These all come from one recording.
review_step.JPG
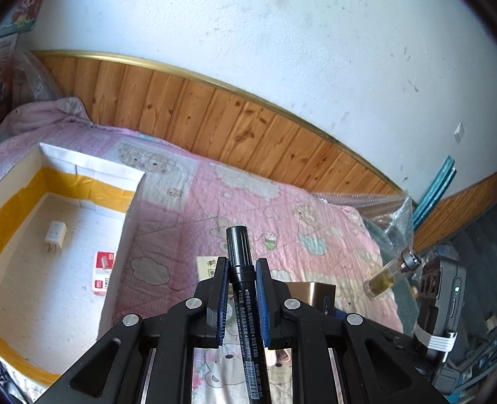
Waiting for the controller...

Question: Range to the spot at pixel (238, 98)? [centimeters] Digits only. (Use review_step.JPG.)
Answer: 52.1

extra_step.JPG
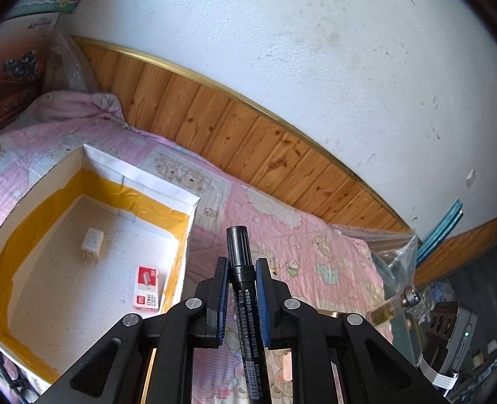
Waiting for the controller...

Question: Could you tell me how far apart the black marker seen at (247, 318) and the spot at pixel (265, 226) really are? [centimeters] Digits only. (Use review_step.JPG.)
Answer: 41.3

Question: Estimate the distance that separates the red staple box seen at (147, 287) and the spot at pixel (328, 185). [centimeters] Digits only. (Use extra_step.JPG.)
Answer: 62.9

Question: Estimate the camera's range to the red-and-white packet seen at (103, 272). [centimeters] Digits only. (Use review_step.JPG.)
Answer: 23.4

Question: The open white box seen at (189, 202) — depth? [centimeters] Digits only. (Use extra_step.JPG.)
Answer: 31.4

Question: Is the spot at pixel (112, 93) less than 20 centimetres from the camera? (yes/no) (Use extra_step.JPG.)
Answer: no

